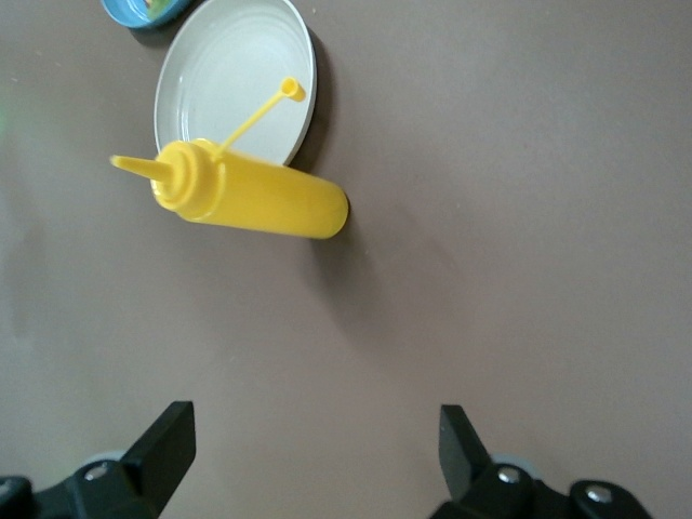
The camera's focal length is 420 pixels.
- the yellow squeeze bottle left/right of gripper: left
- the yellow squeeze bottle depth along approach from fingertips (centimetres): 6.7
